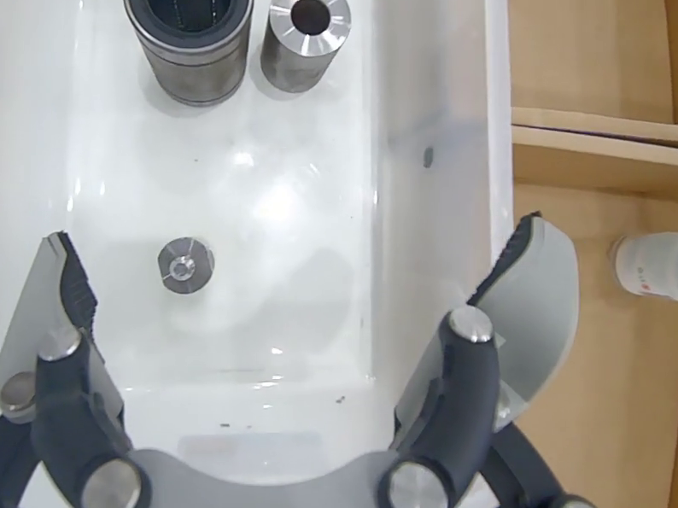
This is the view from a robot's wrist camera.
If the column index for the small metal bushing near 184,269 were accidentally copied from the slimmer steel sleeve near 307,36, would it be too small or too large, with columns numbered left to right?
A. too large B. too small
Answer:
A.
Once the picture is given a quarter turn to the left, is the small metal bushing near 184,269 positioned lower or higher than the slimmer steel sleeve near 307,36?
A. higher B. lower
Answer:
B.
